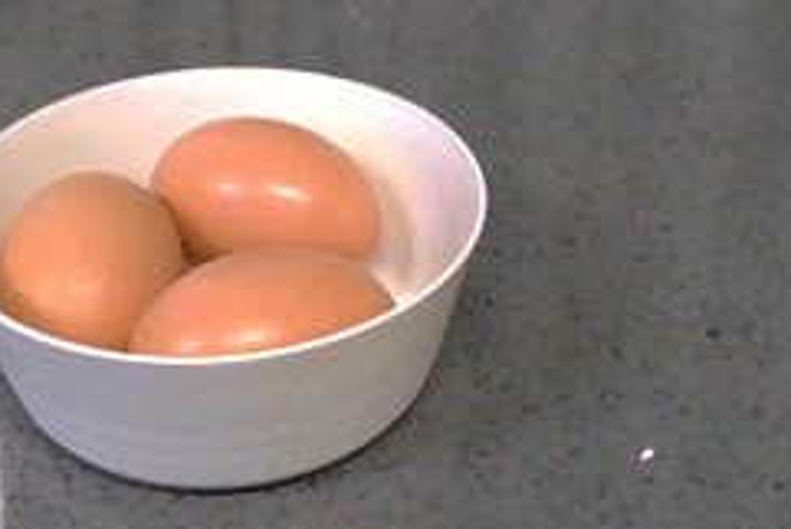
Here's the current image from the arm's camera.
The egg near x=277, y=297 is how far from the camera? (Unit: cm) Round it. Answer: 26 cm.
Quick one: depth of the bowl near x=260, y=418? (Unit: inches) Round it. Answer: 10 in.
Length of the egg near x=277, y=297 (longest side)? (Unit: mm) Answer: 47 mm.
